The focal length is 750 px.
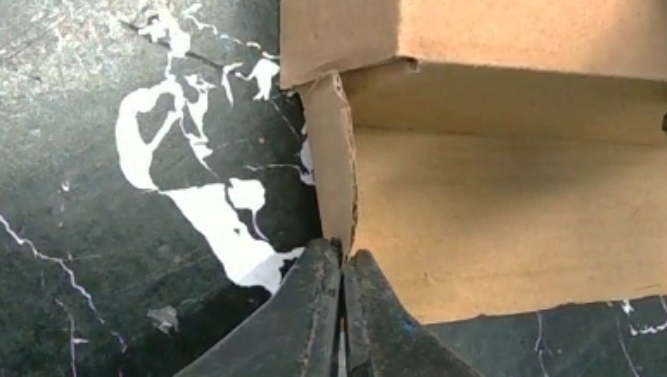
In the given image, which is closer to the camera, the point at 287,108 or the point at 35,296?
the point at 35,296

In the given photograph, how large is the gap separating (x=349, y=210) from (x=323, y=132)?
0.016m

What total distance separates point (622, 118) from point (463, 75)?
5.8 centimetres

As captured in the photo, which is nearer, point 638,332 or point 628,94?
point 628,94

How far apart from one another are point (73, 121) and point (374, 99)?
0.058m

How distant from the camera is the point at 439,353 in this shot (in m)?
0.091

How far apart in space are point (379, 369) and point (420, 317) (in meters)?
0.088

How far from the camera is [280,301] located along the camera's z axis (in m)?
0.113

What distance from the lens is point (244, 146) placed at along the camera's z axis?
15.8cm

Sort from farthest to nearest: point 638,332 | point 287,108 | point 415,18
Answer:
point 638,332 → point 287,108 → point 415,18

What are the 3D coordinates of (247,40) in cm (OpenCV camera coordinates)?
(-1.8, -3.1, 15.9)

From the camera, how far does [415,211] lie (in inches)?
6.72

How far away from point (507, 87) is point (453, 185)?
0.138ft

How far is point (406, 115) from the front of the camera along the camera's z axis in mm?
154

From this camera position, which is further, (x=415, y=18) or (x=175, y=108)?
(x=175, y=108)

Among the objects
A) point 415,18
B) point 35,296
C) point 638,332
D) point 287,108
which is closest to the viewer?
point 415,18

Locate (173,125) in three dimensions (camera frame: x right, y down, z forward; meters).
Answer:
(-0.032, -0.013, 0.152)

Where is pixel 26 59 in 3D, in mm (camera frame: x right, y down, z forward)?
(-58, -24, 141)

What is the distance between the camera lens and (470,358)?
181 mm

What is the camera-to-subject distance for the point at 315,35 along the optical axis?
143 millimetres

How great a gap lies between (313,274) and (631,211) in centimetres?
10.9

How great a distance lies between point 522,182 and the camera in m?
0.183

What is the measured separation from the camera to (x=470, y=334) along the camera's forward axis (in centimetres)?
18.1
